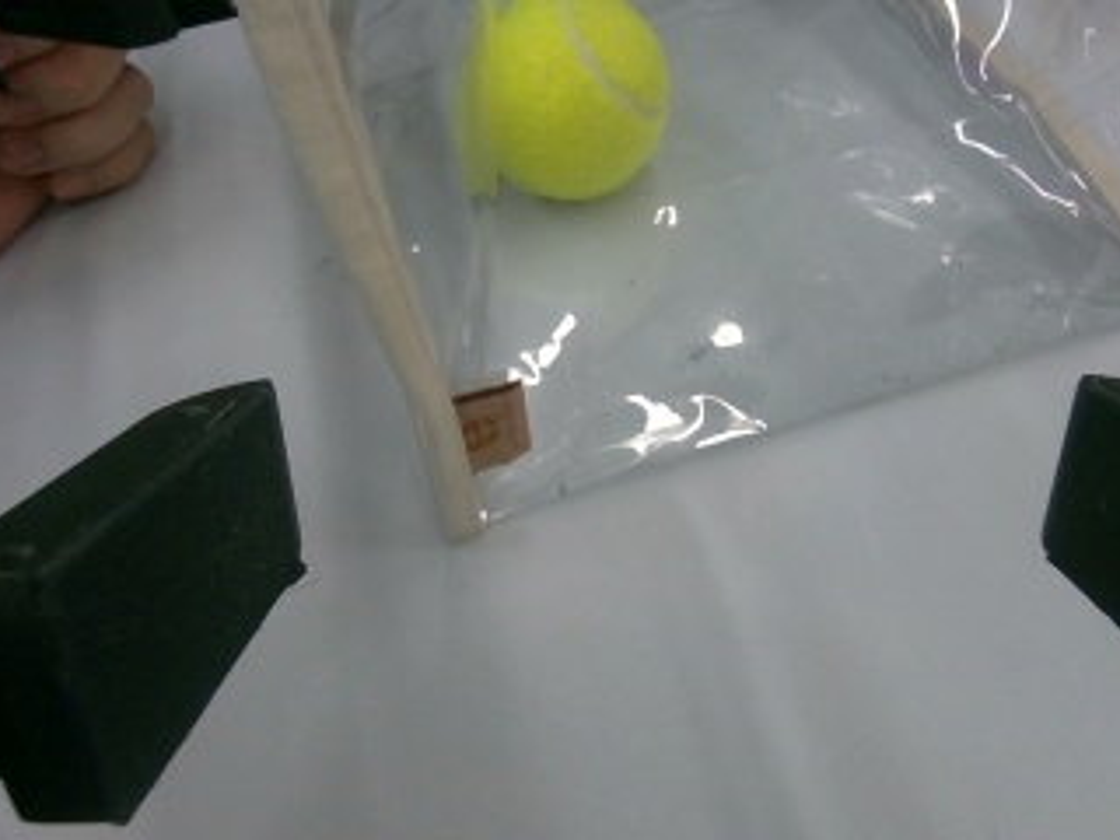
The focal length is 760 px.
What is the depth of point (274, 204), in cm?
28.8
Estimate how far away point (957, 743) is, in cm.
18.8
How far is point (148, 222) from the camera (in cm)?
28.6
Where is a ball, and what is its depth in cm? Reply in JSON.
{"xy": [565, 85], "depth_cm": 23.1}
